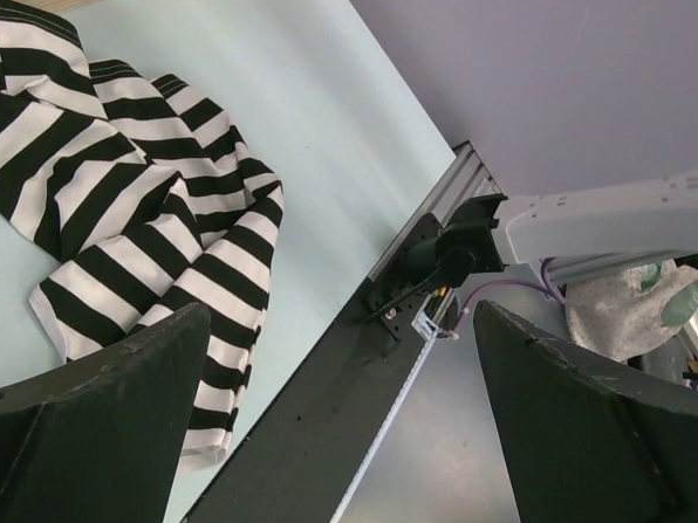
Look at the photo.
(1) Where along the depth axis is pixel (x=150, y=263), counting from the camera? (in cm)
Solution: approximately 36.5 cm
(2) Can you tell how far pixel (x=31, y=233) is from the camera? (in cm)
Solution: approximately 34.3 cm
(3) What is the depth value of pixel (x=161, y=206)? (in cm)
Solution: approximately 38.8 cm
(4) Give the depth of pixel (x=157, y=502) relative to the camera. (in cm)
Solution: approximately 10.8 cm
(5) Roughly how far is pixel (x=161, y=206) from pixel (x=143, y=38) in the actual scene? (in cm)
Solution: approximately 19.4 cm
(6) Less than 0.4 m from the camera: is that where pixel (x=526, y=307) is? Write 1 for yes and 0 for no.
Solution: 0
